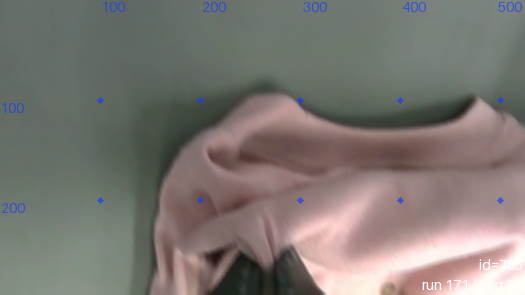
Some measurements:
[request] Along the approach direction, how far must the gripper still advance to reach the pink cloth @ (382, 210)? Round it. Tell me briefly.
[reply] The pink cloth @ (382, 210) is 0.03 metres ahead.
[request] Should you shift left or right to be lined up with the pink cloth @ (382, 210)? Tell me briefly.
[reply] Easy: right.
